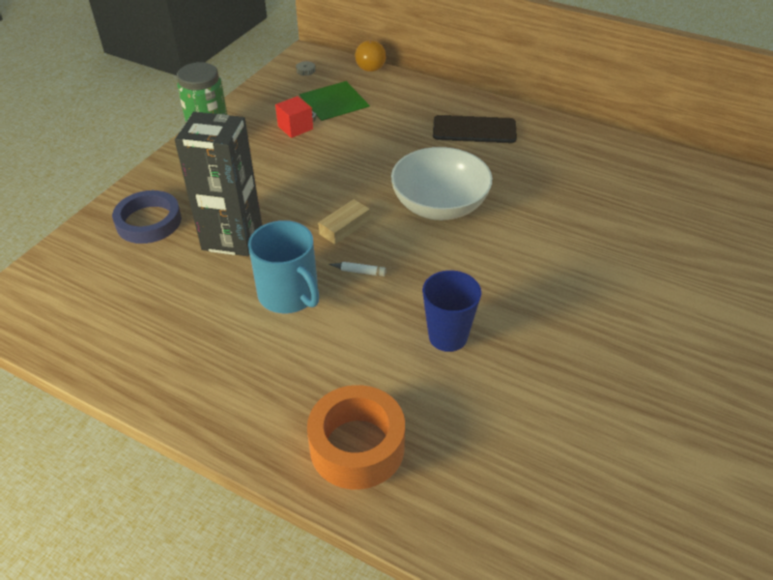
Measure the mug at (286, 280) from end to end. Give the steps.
True size ≈ 12.8 cm
Edge pixels: (277, 222), (292, 312)
Apparent size = √((292 - 277)² + (312 - 222)²) = 91 px
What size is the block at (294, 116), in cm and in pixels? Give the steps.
True size ≈ 6.4 cm
Edge pixels: (288, 99), (301, 134)
Apparent size = √((301 - 288)² + (134 - 99)²) = 37 px
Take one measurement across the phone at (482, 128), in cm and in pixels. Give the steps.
True size ≈ 14.8 cm
Edge pixels: (433, 127), (516, 130)
Apparent size = √((516 - 433)² + (130 - 127)²) = 83 px
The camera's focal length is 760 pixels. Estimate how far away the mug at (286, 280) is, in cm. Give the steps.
Depth = focal length × true size / apparent size = 760 × 12.8 / 91 = 106.9 cm
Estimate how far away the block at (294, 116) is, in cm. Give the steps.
Depth = focal length × true size / apparent size = 760 × 6.4 / 37 = 131.5 cm
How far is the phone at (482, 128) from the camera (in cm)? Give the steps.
Depth = focal length × true size / apparent size = 760 × 14.8 / 83 = 135.5 cm
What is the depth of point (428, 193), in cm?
124.0
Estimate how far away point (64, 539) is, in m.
1.544
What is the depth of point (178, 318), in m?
1.057
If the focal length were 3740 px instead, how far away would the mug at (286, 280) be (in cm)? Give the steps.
Depth = focal length × true size / apparent size = 3740 × 12.8 / 91 = 526.1 cm
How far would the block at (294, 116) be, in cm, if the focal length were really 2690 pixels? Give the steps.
Depth = focal length × true size / apparent size = 2690 × 6.4 / 37 = 465.3 cm
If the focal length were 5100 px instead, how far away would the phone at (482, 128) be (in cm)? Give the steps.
Depth = focal length × true size / apparent size = 5100 × 14.8 / 83 = 909.4 cm
